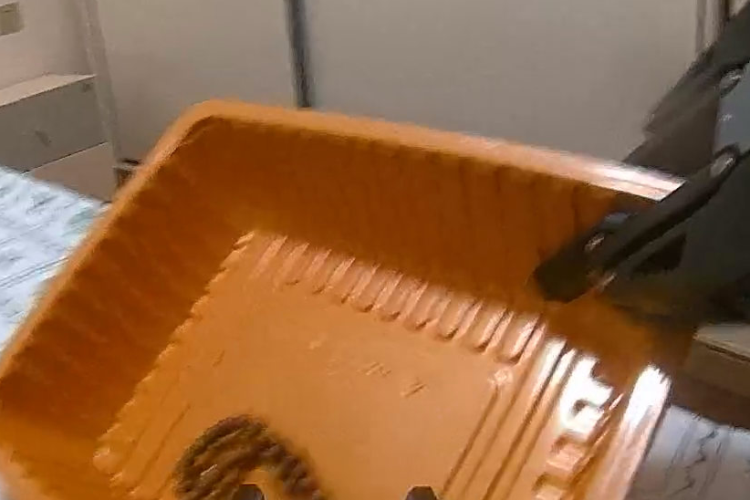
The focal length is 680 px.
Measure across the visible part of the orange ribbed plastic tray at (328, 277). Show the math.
Physical size ≈ 16.0 cm
Edges: (324, 114), (326, 489)
Size in the image = √((326 - 324)² + (489 - 114)²) = 375 px
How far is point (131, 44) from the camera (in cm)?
177.8
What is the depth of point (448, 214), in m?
0.272
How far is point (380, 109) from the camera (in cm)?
135.0
